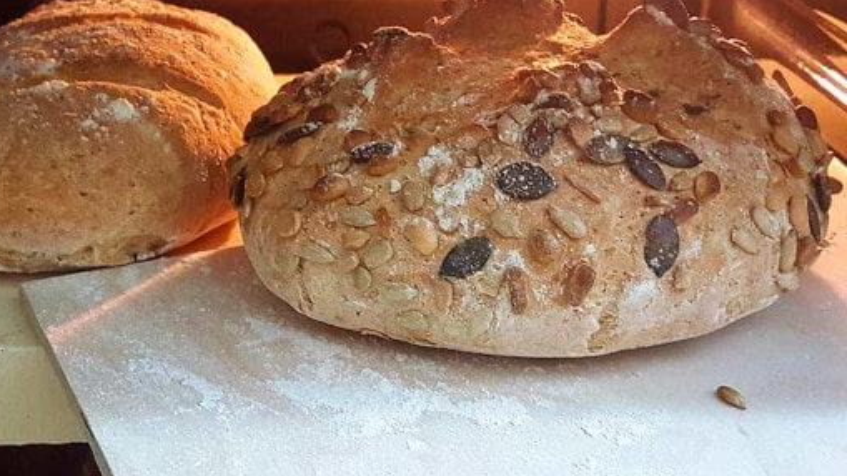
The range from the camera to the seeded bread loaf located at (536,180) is 51.1 cm.
